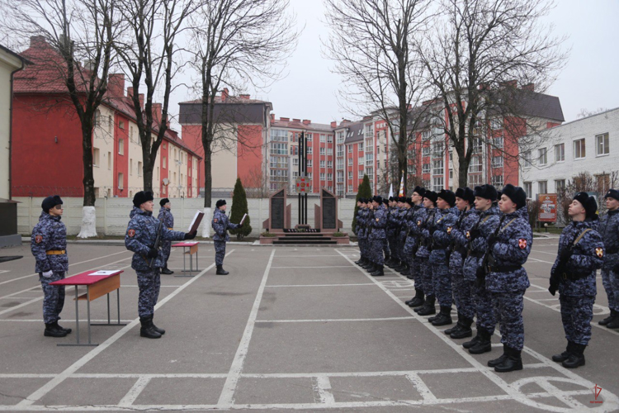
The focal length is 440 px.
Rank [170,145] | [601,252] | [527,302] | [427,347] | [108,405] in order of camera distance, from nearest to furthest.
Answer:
[108,405]
[601,252]
[427,347]
[527,302]
[170,145]

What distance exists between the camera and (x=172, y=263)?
14836 millimetres

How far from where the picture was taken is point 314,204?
27.3 metres

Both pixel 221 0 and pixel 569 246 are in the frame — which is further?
pixel 221 0

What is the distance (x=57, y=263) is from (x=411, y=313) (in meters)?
5.75

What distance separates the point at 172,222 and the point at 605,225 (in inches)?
415

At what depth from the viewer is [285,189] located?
80.9 feet

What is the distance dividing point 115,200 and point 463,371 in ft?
80.8

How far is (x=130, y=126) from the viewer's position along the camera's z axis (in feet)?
124

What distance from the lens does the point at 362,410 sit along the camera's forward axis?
157 inches

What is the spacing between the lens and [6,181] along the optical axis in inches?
840

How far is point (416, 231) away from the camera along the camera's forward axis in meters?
8.12

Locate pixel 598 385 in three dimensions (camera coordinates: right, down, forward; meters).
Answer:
(2.95, 1.82, 4.53)

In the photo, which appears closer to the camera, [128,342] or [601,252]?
[601,252]

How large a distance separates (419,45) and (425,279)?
1679 centimetres

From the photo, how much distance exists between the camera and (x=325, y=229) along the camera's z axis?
981 inches

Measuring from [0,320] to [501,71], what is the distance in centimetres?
2024

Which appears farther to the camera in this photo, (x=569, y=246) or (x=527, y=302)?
(x=527, y=302)

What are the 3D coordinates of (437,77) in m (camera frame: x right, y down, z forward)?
(6.05, -6.09, 20.94)

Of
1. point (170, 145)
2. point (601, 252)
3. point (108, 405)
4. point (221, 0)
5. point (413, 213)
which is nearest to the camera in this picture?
point (108, 405)

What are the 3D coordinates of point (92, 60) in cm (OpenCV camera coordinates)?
(-986, -663, 2022)

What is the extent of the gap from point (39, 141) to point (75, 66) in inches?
419

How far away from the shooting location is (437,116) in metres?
21.5
